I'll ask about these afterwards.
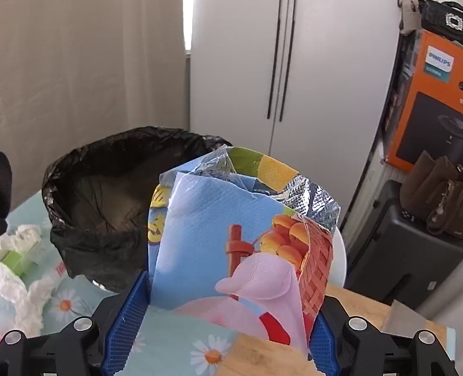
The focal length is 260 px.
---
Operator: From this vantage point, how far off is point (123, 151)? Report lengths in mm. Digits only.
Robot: 396
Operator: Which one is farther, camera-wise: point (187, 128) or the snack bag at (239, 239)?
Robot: point (187, 128)
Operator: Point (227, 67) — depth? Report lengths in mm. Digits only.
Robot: 1204
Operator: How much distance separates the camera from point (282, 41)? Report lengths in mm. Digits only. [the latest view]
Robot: 1017
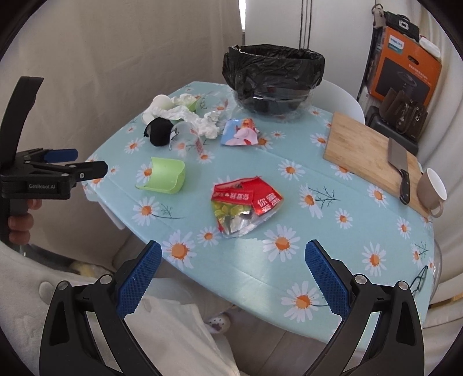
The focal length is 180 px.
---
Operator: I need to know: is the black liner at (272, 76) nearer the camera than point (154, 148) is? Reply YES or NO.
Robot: YES
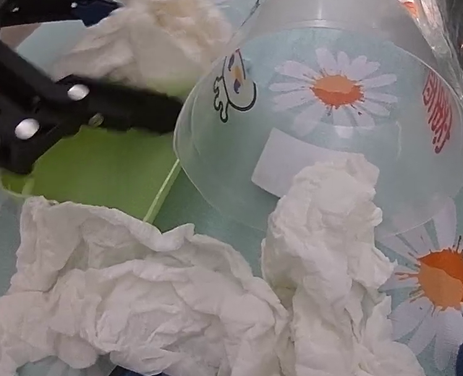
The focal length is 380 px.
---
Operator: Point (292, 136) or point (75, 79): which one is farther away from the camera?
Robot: point (292, 136)
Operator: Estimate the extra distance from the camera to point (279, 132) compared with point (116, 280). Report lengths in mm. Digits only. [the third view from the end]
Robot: 1041
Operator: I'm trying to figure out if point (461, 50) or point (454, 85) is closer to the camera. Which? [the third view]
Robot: point (461, 50)
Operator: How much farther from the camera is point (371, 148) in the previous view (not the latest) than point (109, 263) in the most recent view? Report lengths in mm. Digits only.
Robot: 244
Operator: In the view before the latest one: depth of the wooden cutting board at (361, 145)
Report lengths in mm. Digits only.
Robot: 364
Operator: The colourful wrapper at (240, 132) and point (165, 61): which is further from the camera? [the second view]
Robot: point (165, 61)
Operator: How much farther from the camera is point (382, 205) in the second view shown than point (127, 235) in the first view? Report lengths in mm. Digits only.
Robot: 66
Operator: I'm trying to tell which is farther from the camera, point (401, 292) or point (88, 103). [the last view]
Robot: point (88, 103)
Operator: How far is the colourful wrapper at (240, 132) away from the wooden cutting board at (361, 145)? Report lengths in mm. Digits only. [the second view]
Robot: 325
